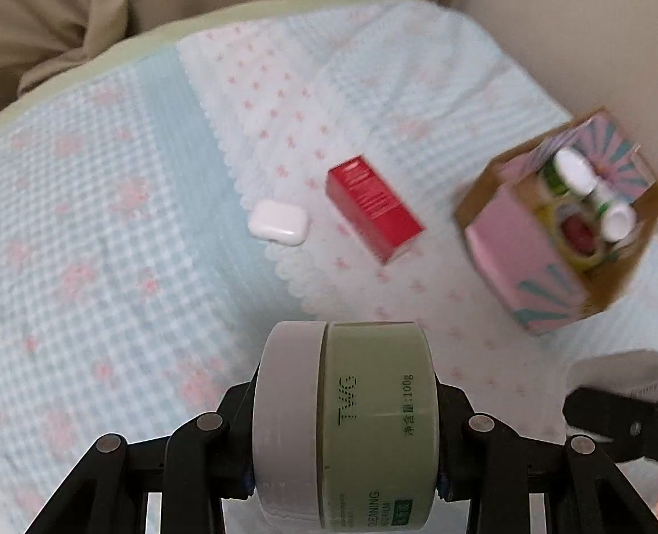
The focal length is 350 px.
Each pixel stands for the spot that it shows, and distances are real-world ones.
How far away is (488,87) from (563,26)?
352 mm

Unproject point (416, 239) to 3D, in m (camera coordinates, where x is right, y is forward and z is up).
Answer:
(0.085, 0.337, 0.027)

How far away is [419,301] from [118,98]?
0.50 meters

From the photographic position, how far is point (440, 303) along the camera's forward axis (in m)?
0.34

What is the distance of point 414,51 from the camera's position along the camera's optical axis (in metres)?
0.53

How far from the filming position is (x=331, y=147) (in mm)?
406

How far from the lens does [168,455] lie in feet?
0.21

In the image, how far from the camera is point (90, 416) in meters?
0.25

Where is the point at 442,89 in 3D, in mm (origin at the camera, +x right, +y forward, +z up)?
(179, 491, 287)

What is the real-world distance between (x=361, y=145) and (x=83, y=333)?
0.38 m

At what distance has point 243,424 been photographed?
84 millimetres

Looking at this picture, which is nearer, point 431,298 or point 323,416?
point 323,416

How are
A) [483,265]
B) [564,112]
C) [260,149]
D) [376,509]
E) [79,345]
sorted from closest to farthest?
[376,509] < [79,345] < [483,265] < [260,149] < [564,112]

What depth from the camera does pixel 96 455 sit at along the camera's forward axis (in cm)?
6.2

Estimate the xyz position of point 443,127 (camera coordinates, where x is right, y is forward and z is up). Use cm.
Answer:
(15.9, 44.9, 19.8)

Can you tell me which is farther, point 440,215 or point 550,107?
point 550,107

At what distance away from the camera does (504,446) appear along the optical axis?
66mm

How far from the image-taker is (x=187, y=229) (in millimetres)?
339

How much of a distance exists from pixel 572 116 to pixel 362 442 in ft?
2.93

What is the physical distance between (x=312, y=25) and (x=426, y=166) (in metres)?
0.36

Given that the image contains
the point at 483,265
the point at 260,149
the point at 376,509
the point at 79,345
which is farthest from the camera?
the point at 260,149

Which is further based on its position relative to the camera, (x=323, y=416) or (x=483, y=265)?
(x=483, y=265)

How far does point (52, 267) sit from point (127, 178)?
0.14 meters
